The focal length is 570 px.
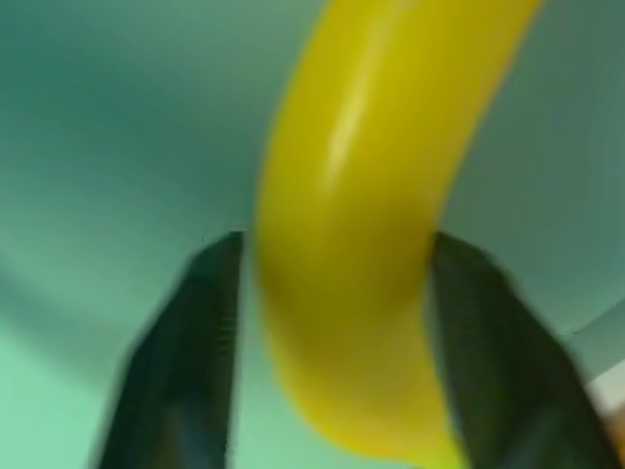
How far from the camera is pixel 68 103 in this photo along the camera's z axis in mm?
118

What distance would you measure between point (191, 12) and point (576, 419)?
0.324ft

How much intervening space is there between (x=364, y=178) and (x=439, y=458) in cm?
7.5

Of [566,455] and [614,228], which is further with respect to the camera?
[614,228]

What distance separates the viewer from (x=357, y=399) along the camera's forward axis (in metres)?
0.123

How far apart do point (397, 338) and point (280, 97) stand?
5.8 centimetres

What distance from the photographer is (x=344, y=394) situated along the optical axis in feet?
0.400

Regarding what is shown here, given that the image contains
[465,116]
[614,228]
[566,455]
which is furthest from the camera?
[614,228]

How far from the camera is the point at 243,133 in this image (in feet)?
0.419

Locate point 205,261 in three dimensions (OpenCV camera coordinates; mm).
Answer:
(-19, 5, 101)

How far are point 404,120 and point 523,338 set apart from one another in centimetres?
4.1

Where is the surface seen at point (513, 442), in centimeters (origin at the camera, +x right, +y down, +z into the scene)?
(3.1, 3.2, 8.9)

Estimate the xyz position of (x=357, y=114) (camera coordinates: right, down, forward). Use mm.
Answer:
(8, -21, 99)

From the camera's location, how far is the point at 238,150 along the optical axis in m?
0.129

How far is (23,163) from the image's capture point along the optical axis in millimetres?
122

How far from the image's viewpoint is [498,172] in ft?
0.459

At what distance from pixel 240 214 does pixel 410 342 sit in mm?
49

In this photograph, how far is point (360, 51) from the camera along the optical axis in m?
0.097

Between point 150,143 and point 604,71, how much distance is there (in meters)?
0.106

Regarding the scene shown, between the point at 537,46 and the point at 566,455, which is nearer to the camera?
the point at 566,455

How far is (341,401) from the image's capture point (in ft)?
0.404

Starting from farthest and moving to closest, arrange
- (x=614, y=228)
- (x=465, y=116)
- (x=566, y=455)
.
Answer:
1. (x=614, y=228)
2. (x=465, y=116)
3. (x=566, y=455)
